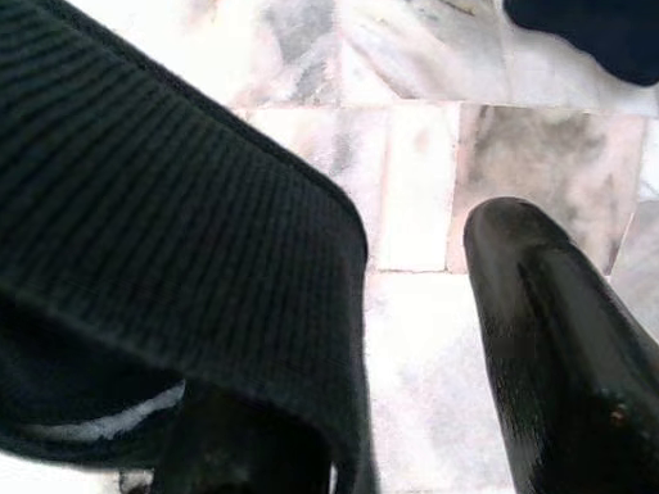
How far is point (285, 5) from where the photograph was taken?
891mm

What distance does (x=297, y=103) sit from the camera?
0.843 m

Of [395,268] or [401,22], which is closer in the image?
[395,268]

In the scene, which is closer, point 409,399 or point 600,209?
point 409,399

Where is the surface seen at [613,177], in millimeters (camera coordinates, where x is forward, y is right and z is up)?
(878, 493, 120)

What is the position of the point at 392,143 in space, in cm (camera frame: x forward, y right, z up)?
(84.3, 10.5, 16.9)

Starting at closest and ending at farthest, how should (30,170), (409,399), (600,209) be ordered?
(30,170)
(409,399)
(600,209)

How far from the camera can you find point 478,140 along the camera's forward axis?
86.4cm

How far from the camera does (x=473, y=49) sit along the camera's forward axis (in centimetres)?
91.5

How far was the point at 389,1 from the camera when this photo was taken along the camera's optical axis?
92.1 cm

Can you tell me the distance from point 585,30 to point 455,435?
71.6 centimetres

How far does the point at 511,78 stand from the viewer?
90.8 cm

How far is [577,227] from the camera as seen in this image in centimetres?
84.2

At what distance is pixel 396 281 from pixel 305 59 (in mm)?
399

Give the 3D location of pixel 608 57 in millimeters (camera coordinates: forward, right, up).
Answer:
(911, 502, 341)

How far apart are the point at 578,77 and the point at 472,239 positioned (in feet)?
3.242

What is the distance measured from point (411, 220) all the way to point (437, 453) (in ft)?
1.123

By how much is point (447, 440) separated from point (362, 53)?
24.85 inches

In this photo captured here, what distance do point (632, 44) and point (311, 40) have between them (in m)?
0.545

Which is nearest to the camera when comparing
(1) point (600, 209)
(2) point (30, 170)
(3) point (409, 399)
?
(2) point (30, 170)

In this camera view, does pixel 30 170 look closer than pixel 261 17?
Yes

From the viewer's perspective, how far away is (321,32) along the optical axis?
88.5 cm

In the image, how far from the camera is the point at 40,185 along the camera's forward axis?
0.064 m
